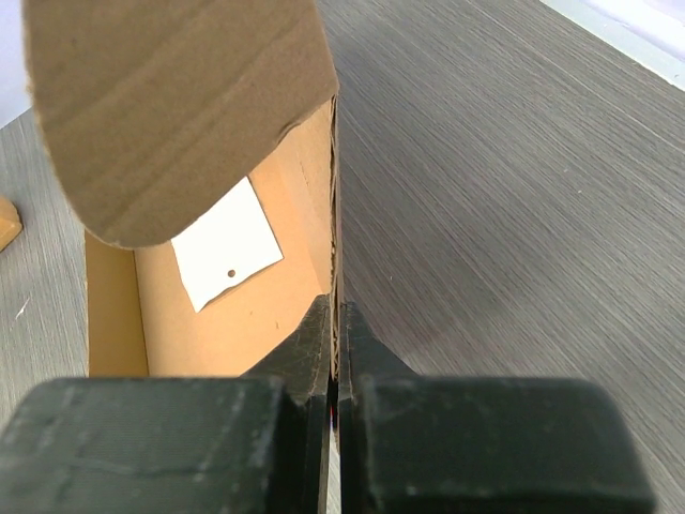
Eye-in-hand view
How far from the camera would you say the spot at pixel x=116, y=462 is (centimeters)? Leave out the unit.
3.0
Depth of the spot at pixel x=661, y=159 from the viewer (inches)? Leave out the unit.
11.9
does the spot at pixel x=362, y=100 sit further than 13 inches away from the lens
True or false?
true
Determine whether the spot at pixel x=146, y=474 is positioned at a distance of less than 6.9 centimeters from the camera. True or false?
true
